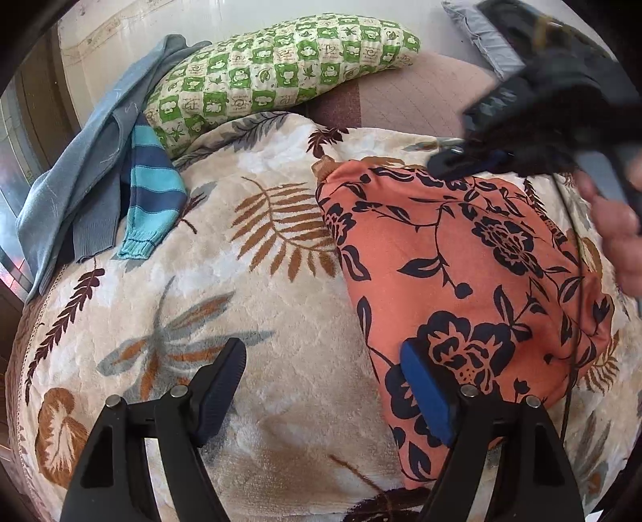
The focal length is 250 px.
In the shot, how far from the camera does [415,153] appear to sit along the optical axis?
354 millimetres

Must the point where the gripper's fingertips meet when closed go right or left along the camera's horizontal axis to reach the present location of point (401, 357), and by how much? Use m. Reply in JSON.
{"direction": "right", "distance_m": 0.040}

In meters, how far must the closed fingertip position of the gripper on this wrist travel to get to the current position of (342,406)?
0.052

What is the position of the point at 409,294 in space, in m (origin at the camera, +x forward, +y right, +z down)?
(0.137, 0.052, 0.011)

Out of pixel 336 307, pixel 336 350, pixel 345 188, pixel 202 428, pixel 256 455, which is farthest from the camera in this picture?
pixel 345 188

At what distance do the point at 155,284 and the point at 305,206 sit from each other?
179 millimetres

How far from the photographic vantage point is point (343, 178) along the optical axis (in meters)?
0.220

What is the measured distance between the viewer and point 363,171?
22.0 cm

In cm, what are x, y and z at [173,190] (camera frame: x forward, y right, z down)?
(27.8, -19.9, -11.7)

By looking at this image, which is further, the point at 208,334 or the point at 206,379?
the point at 208,334

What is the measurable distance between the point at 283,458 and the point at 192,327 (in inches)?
4.76

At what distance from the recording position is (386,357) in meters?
0.128

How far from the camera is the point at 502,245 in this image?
14.7cm

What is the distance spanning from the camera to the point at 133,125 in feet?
0.781

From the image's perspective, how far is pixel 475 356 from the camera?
0.112 m

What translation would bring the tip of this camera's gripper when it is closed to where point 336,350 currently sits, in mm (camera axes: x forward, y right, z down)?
(36, 12, 17)

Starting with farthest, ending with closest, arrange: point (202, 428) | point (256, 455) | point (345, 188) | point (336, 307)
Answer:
point (345, 188) > point (336, 307) > point (256, 455) > point (202, 428)

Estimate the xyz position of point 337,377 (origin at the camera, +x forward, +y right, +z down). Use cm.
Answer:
(15.5, 1.2, 6.7)

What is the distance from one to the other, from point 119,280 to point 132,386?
0.134 m

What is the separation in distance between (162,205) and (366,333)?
294mm

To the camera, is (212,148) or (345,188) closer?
(345,188)

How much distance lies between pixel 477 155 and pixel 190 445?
214 millimetres

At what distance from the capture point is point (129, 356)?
0.510 feet

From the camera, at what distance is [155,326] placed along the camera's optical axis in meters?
0.175

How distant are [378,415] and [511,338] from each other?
9.6 cm

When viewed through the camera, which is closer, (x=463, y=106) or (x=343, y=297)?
(x=343, y=297)

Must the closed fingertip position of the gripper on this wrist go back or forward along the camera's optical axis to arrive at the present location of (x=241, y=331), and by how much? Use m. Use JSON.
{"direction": "forward", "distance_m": 0.045}
